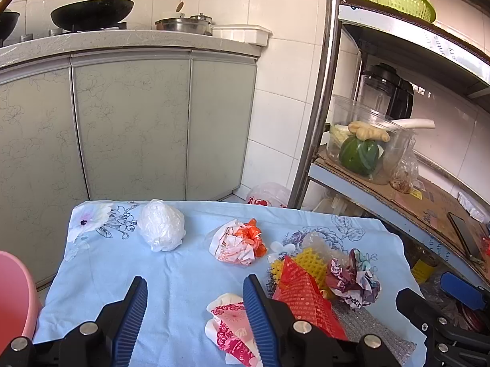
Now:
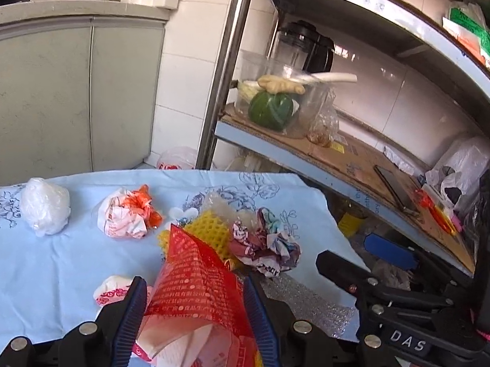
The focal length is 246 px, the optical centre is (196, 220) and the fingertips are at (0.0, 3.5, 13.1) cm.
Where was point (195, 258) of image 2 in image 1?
[307, 284]
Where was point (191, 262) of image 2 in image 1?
[303, 287]
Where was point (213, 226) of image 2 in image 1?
[313, 261]
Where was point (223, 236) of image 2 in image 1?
[320, 270]
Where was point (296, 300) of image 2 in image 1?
[371, 330]
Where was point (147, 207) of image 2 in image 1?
[257, 239]
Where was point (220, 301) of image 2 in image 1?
[322, 322]
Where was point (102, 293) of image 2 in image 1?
[217, 306]
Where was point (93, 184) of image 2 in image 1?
[204, 212]
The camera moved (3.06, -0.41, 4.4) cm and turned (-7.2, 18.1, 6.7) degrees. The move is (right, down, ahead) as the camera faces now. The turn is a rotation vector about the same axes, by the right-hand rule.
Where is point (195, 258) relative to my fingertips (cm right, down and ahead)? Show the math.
Same point in image 1: (307, 284)
Lens distortion: too large to triangulate
Estimated depth ≈ 14.3 cm
Right of the camera = (x - centre x) × depth / focal length = (195 - 196) × 14.3 / 246 = -0.1 cm
Down from the camera = (y - centre y) × depth / focal length = (258 - 220) × 14.3 / 246 = 2.2 cm
Offset = (right, down, depth) - fingertips = (-0.1, 2.2, 14.3) - (0.0, 3.5, 13.1) = (-0.1, -1.3, 1.2) cm
Between the fingers? no
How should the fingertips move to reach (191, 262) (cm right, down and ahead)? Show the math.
Same point in image 1: (303, 287)
Lens distortion: too large to triangulate
Estimated depth ≈ 14.0 cm
Right of the camera = (x - centre x) × depth / focal length = (191 - 196) × 14.0 / 246 = -0.3 cm
Down from the camera = (y - centre y) × depth / focal length = (262 - 220) × 14.0 / 246 = 2.4 cm
Offset = (right, down, depth) - fingertips = (-0.3, 2.4, 14.0) - (0.0, 3.5, 13.1) = (-0.3, -1.1, 0.9) cm
Between the fingers? maybe
